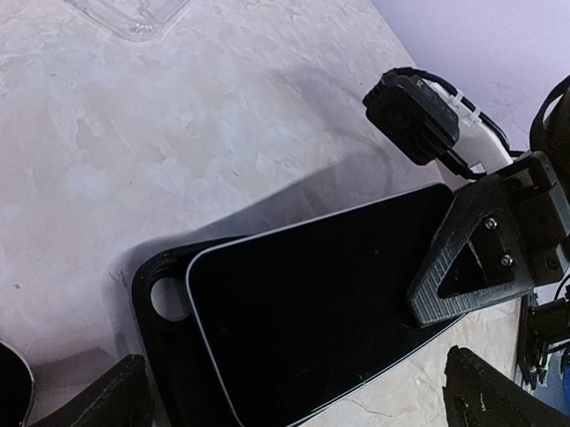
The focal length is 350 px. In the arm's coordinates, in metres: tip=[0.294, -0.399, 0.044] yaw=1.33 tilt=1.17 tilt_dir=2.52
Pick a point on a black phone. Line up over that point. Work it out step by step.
Black phone: pixel (298, 305)
Spot straight below the gripper: (256, 378)
Error right in the image ≈ 0.013 m
Error up in the image ≈ 0.027 m
Image right, in the arm's axes = (cos(yaw), sin(yaw)) = (cos(1.33), sin(1.33)) = (0.238, 0.971)
Image up, in the arm's axes = (-sin(yaw), cos(yaw)) = (-0.971, 0.238)
Move = error right × image right + error up × image up = 0.013 × (0.238, 0.971) + 0.027 × (-0.971, 0.238) = (-0.023, 0.019) m
Target = tip + move = (0.294, -0.399) + (-0.023, 0.019) = (0.271, -0.380) m
Length of the move = √((-0.023)² + 0.019²) = 0.030 m
Lined up already (within 0.02 m)? 0.030 ≥ 0.02, so no
